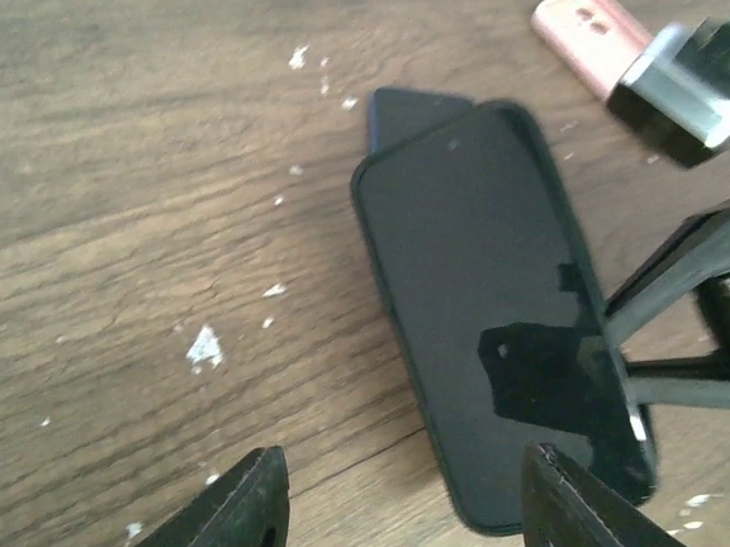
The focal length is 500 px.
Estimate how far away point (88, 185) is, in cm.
24.6
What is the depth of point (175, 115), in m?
0.28
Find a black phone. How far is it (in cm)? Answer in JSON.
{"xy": [493, 299], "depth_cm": 17.9}
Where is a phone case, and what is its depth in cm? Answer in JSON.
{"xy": [583, 24], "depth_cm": 40.1}
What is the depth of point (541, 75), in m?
0.36
